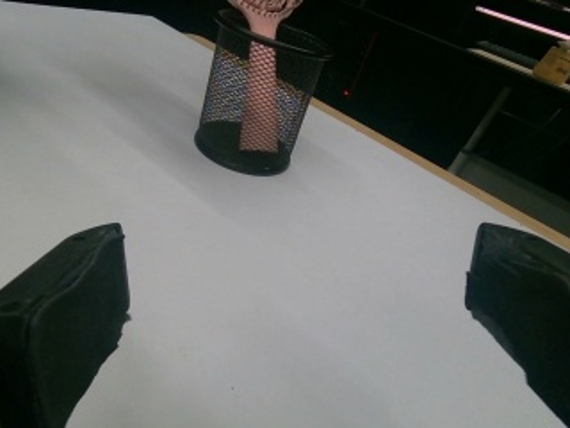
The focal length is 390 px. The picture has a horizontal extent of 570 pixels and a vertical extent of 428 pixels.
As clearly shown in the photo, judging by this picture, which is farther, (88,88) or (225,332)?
(88,88)

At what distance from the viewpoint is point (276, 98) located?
272mm

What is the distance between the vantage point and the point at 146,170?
0.261m

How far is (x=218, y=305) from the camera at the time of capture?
18.8cm

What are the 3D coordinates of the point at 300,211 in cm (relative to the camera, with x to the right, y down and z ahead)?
(1.1, -0.2, 28.4)

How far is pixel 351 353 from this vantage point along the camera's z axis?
0.192m

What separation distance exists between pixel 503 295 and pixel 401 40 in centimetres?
115.2

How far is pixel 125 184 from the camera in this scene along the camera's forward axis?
0.790 ft

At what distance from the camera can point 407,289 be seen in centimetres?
24.9

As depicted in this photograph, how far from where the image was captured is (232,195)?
10.69 inches

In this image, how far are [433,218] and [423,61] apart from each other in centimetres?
155.0

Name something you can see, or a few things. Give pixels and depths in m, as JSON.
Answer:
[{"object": "brush handle", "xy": [260, 81], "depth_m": 0.264}]

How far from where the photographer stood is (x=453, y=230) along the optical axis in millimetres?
338

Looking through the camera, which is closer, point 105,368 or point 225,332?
point 105,368

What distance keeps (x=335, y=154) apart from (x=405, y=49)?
1.570m

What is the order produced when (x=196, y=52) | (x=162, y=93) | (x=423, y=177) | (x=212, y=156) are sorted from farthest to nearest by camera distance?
(x=196, y=52), (x=423, y=177), (x=162, y=93), (x=212, y=156)

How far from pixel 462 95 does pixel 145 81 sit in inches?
59.55

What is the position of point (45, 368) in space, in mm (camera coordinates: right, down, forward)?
(-37, 24, 57)
